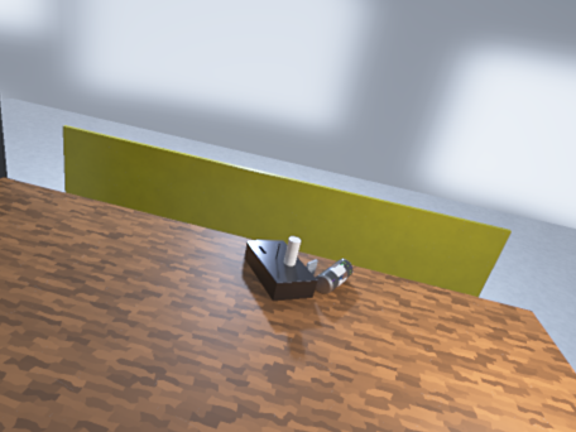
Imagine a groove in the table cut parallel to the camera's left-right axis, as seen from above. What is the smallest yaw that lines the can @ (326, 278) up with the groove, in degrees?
58
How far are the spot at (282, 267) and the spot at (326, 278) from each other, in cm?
11.3
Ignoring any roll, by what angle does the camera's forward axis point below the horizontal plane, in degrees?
22
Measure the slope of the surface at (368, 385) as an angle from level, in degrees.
0
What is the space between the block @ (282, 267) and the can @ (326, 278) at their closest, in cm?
1.6
